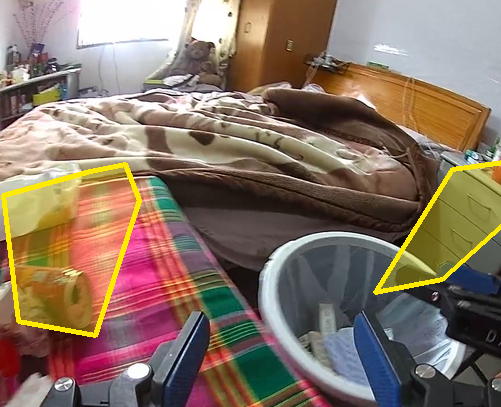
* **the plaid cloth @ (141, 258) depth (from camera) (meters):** 0.28
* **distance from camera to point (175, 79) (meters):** 2.18
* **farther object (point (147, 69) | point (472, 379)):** point (147, 69)
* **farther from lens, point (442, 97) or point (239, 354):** point (442, 97)
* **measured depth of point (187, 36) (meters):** 2.13
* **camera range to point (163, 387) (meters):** 0.07
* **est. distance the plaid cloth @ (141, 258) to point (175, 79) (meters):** 2.29
